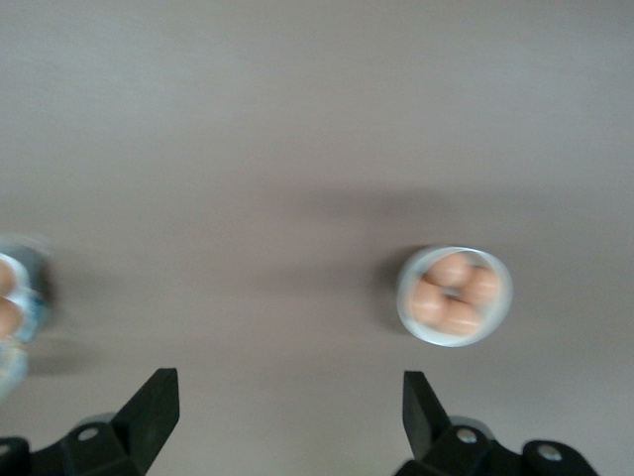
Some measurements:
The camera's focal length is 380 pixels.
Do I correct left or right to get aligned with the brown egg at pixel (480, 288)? right
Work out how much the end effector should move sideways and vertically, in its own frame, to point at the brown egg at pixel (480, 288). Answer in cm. right by 19.2; down by 2.4
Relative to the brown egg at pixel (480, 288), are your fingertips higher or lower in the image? lower
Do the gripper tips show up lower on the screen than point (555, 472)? no
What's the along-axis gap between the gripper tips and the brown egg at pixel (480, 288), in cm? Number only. 25.6
